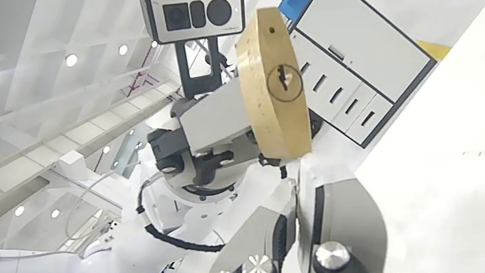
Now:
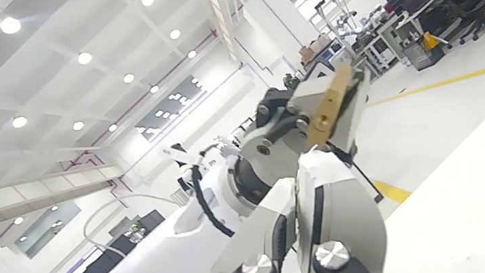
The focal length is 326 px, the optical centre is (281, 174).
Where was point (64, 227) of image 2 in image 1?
[145, 147]
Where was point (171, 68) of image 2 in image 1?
out of view
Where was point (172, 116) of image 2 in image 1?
hidden
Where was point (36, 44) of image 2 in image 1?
out of view
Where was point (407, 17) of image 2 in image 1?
out of view
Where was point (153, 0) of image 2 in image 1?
out of view
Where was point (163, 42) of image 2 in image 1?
out of view
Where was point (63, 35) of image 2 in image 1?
out of view
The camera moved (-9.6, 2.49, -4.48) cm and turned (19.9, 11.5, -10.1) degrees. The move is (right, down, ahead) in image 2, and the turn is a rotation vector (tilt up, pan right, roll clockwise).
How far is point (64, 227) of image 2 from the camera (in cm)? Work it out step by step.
In image 1: (145, 147)
Lens distortion: too large to triangulate
Depth ≈ 552.3 cm
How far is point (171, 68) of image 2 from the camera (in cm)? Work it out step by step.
In image 1: out of view, so can't triangulate
Depth ≈ 615.8 cm
